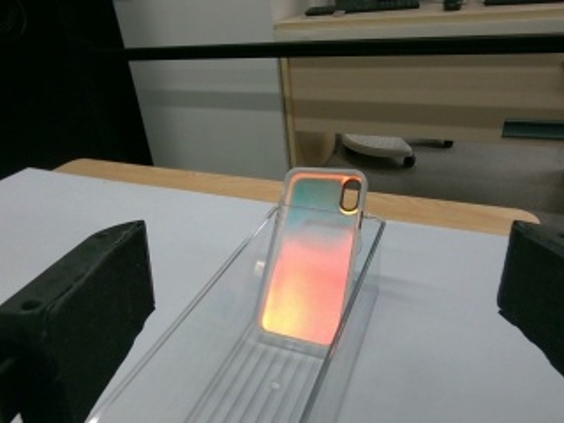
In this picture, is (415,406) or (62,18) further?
(62,18)

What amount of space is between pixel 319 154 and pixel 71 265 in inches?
75.21

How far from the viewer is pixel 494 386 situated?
25.0cm

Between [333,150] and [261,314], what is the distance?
74.58 inches

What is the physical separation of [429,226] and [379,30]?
40.80 inches

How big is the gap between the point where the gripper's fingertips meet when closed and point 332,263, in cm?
19.7

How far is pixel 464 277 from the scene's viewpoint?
34.4 cm

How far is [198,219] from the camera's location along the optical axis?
0.479 metres

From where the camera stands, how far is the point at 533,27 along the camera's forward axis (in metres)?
1.032

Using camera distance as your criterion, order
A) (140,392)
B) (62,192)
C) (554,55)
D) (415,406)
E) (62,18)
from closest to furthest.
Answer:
(140,392)
(415,406)
(62,192)
(554,55)
(62,18)

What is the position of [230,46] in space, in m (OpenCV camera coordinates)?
(-0.158, -0.504, 1.171)

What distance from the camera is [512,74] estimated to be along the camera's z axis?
1.175m

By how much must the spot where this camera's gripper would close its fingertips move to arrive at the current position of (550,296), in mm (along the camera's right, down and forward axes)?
(43, 11, -36)

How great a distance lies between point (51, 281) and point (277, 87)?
152.0cm

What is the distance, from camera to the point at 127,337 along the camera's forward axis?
0.082 meters

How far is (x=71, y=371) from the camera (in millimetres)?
63

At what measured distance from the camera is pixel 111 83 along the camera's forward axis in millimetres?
1518

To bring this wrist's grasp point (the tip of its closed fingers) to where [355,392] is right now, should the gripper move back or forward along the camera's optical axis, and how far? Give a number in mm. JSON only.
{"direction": "forward", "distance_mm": 146}

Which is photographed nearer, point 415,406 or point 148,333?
point 415,406

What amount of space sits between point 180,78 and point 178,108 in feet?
0.465

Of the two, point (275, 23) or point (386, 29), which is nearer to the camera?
point (386, 29)

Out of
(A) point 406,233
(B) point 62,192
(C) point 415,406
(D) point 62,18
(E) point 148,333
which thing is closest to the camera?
(C) point 415,406

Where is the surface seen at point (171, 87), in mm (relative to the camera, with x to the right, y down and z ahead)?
(-483, -547, 1690)

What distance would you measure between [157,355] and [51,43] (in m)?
1.536

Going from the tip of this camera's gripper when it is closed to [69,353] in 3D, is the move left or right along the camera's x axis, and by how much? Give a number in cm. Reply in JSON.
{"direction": "left", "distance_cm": 4.6}

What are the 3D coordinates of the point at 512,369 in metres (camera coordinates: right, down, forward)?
(0.159, 0.109, 0.259)

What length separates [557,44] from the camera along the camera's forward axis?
2.747 feet
